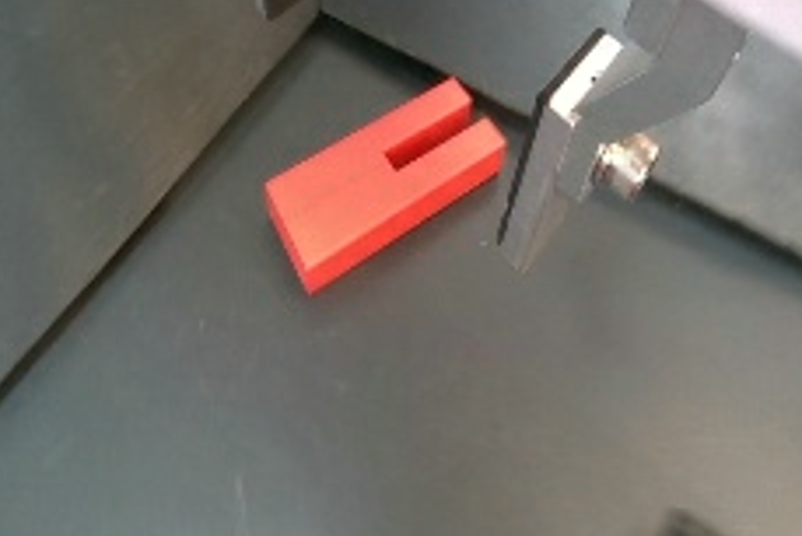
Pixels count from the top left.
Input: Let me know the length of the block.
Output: 0.101 meters
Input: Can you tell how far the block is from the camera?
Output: 0.231 meters
